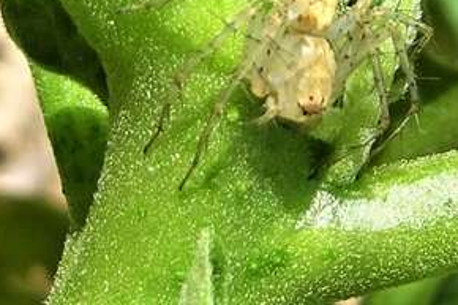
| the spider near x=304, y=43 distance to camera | 10.7 cm. |
